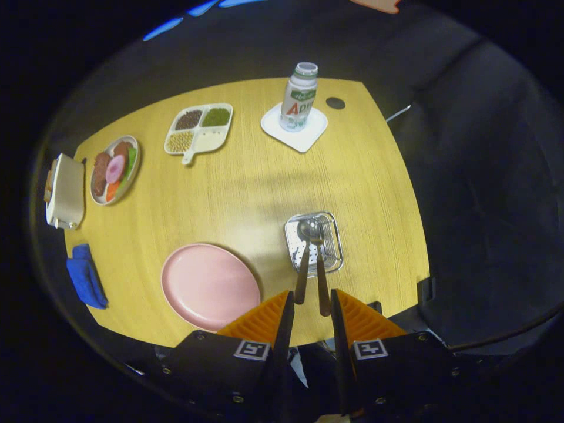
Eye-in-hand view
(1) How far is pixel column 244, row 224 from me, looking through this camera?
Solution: 367 millimetres
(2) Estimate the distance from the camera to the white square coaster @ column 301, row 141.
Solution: 401 millimetres
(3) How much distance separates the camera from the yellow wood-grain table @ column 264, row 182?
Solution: 386 millimetres
